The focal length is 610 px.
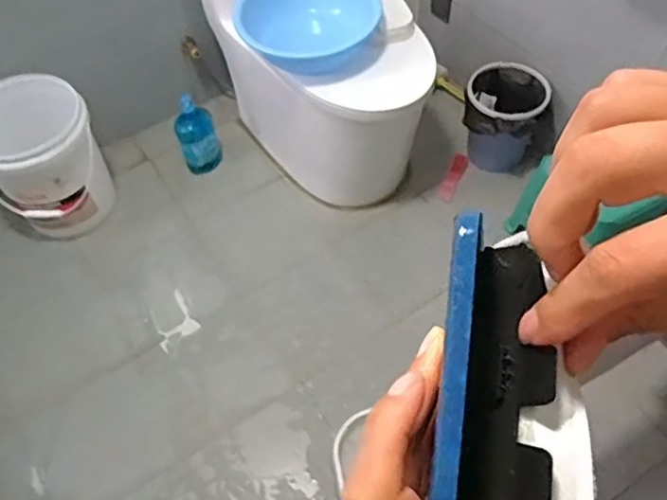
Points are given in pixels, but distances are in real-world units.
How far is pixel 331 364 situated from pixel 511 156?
2.520ft

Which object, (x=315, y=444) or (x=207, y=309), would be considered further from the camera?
(x=207, y=309)

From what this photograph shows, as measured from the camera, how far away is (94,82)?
1594 millimetres

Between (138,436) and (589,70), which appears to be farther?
(589,70)

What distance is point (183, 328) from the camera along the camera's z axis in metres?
1.461

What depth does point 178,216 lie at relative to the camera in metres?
1.612

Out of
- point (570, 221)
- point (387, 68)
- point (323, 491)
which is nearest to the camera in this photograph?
point (570, 221)

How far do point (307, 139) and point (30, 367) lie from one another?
827 mm

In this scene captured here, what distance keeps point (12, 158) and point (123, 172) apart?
319 millimetres

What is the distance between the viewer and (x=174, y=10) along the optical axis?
1605 mm

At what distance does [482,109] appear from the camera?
1536 mm

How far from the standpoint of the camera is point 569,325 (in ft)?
0.643

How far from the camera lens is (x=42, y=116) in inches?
54.97

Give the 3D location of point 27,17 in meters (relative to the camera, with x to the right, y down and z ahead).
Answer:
(-0.711, -0.541, 1.431)

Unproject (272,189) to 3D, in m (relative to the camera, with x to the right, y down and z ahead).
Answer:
(-0.166, -0.163, 1.668)

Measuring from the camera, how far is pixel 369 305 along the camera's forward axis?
148.2 centimetres

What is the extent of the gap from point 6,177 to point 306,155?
0.691 m

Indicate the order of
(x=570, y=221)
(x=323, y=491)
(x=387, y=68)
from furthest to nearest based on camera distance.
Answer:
(x=387, y=68)
(x=323, y=491)
(x=570, y=221)

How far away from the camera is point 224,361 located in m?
1.360

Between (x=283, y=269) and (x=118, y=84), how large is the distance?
659 mm

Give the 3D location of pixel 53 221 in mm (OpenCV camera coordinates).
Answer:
(-690, -71, 1515)

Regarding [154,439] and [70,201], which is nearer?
[154,439]

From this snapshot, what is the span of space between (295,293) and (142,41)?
2.559 feet
